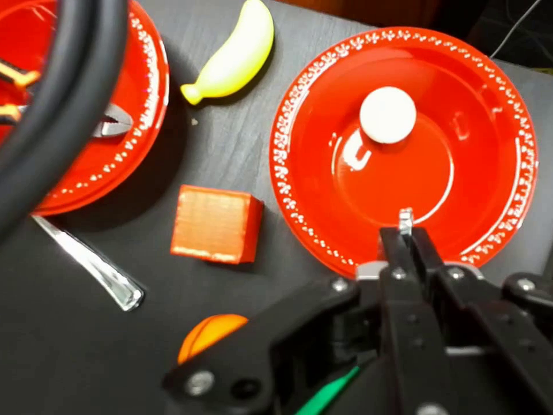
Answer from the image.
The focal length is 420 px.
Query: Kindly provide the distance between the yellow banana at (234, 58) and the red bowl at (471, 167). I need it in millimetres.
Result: Approximately 195 mm
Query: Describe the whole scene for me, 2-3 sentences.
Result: A dark tabletop holds two red dishes with white patterned rims, one with a round white object in it and the other with a metal tool that has orange and black handles. Between and below them are a yellow toy banana, an orange-red block, a metal utensil handle and a partly hidden orange object. The black gripper reaches in from the bottom, and a dark cable crosses the upper left.
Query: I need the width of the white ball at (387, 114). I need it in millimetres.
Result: Approximately 41 mm
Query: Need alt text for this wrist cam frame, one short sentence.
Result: A robot gripper over a dark table with red dishes, toy food and a block.
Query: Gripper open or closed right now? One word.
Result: Closed
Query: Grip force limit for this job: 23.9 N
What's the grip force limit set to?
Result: 23.9 N
